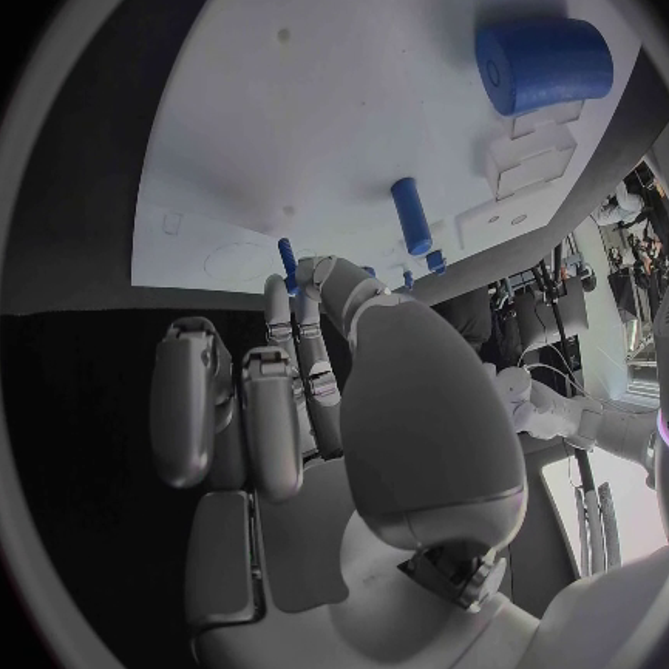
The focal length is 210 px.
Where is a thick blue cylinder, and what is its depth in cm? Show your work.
Position in the image: (416, 234)
Edges: (400, 179), (422, 253)
Span in the image = sqrt((422 - 400)**2 + (253 - 179)**2) = 77 px
Actual span ~ 4.0 cm
Depth = focal length * actual span / span in the image = 210 * 4.0 / 77 = 10.9 cm
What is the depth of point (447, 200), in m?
0.158
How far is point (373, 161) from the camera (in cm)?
9.3
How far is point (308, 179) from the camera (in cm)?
9.2
